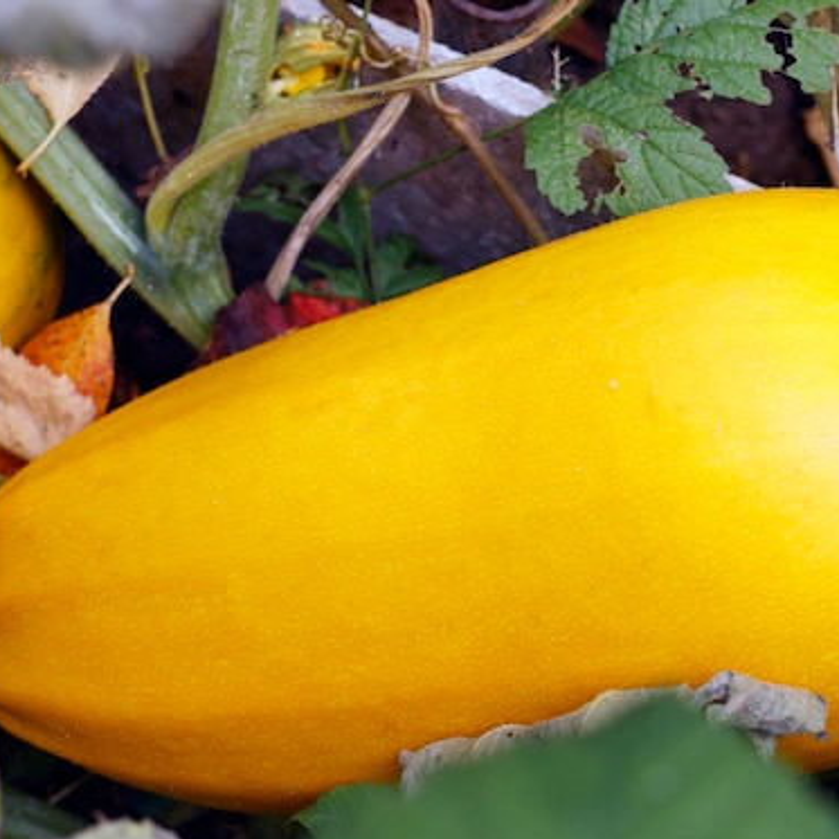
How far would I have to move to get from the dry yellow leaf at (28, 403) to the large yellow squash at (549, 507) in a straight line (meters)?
Close to 0.196 m.
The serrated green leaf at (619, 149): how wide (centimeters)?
Looks like 5.4 cm.
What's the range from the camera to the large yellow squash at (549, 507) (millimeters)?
About 582 mm from the camera.
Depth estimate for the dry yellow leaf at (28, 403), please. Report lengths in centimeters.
70.5 cm.
